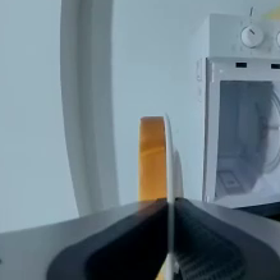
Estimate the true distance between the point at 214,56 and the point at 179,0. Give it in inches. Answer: about 22.6 inches
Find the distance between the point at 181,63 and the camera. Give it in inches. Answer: about 30.2 inches
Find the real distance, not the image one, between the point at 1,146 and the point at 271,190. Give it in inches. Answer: about 45.2 inches
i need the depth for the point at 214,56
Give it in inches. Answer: about 12.3 inches
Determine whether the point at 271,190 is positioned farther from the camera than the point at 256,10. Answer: nope
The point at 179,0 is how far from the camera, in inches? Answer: about 26.7 inches
